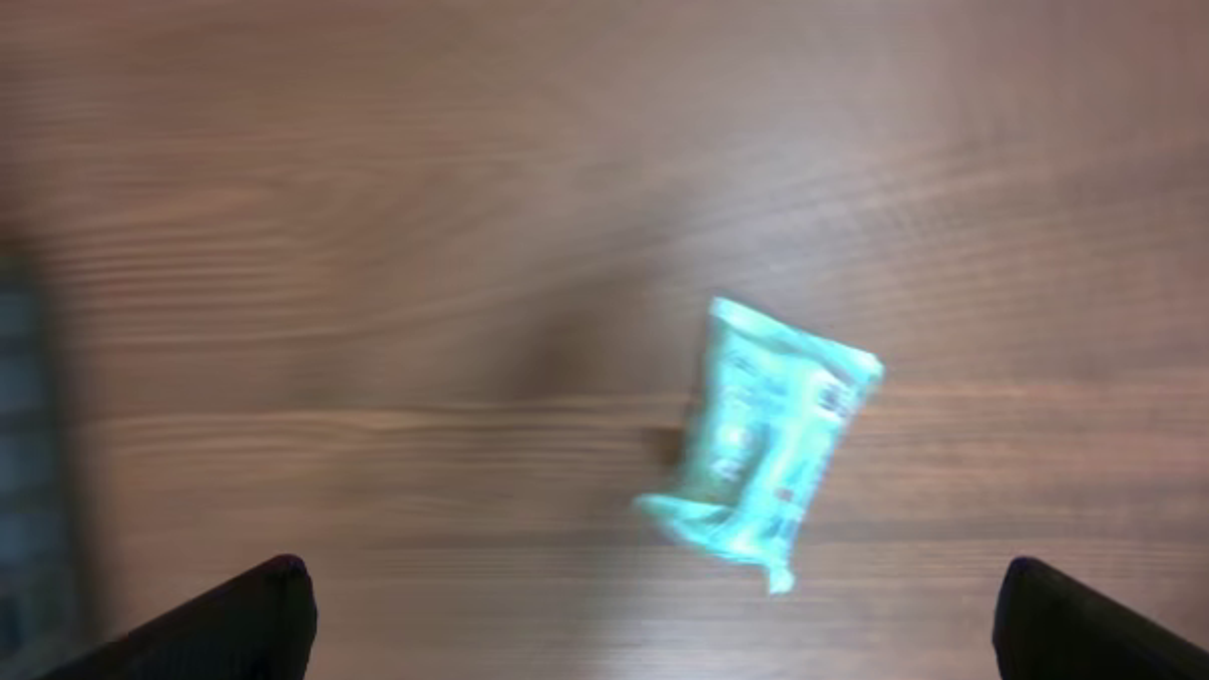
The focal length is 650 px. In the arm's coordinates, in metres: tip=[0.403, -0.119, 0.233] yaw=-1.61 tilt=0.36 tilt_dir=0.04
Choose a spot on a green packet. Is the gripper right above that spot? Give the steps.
Green packet: pixel (790, 382)
Going straight down, the gripper lands at: (654, 383)
Offset right in the picture: about 0.067 m
Offset up in the picture: about 0.004 m
Picture right, in the arm's axes = (cos(yaw), sin(yaw)) = (cos(-1.61), sin(-1.61)) = (-0.039, -0.999)
Picture up, in the arm's axes = (-sin(yaw), cos(yaw)) = (0.999, -0.039)
Move = offset right * picture right + offset up * picture up = 0.067 * (-0.039, -0.999) + 0.004 * (0.999, -0.039) = (0.001, -0.067) m
New position = tip + move = (0.403, -0.119) + (0.001, -0.067) = (0.404, -0.186) m
Length of the move = sqrt(0.001^2 + (-0.067)^2) = 0.067 m
Lined up (within 0.02 m)? 0.067 >= 0.02, so no
